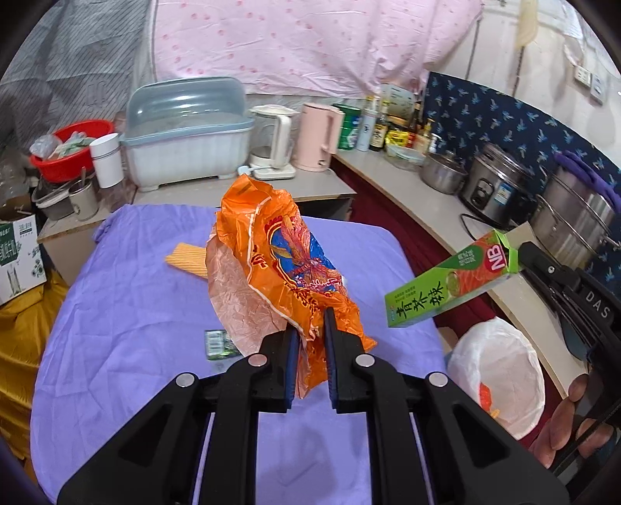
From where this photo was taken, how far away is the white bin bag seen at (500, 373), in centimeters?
38.1 cm
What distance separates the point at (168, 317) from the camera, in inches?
11.9 in
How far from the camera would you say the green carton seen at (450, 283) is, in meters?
0.187 m
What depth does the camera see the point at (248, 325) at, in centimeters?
11.6 cm
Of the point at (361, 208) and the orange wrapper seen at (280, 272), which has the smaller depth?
the orange wrapper seen at (280, 272)
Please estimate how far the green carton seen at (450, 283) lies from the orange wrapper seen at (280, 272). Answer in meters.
0.162 m
